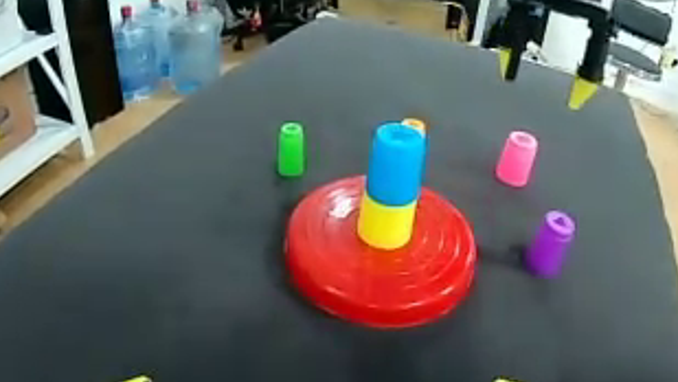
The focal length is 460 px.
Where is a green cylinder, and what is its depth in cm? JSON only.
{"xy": [290, 132], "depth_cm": 47.5}
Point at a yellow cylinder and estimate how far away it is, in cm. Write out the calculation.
Location: (382, 225)
Endpoints: (357, 219), (411, 228)
Span in the image = sqrt((411 - 357)^2 + (228 - 219)^2) = 55 px
Real span ≈ 4.6 cm
Depth = focal length * real span / span in the image = 460 * 4.6 / 55 = 38.5 cm
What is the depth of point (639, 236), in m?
0.46
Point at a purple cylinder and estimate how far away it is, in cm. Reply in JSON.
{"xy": [549, 246], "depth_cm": 38.5}
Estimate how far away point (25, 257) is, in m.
0.38
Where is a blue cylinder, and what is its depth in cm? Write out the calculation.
Location: (398, 148)
Endpoints: (391, 205), (400, 123)
Span in the image = sqrt((400 - 391)^2 + (205 - 123)^2) = 82 px
Real span ≈ 6.5 cm
Depth = focal length * real span / span in the image = 460 * 6.5 / 82 = 36.5 cm
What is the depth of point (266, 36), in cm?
249.0
